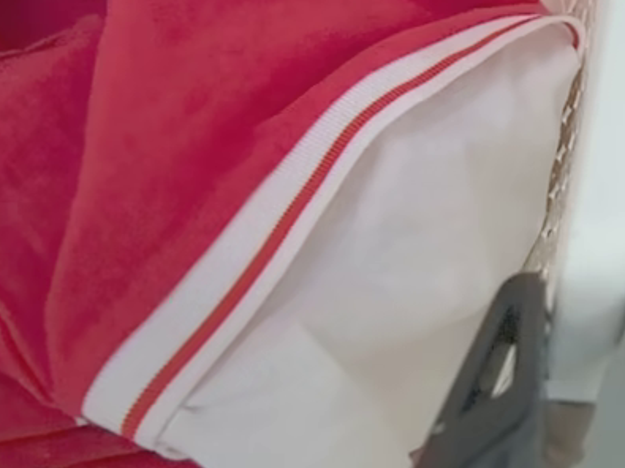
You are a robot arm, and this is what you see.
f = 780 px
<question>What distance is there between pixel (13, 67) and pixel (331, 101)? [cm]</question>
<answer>7.1 cm.</answer>
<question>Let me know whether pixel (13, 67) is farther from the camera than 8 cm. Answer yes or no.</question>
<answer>Yes.</answer>
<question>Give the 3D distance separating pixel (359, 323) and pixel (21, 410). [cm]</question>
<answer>7.5 cm.</answer>
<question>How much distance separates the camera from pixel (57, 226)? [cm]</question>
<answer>20.0 cm.</answer>
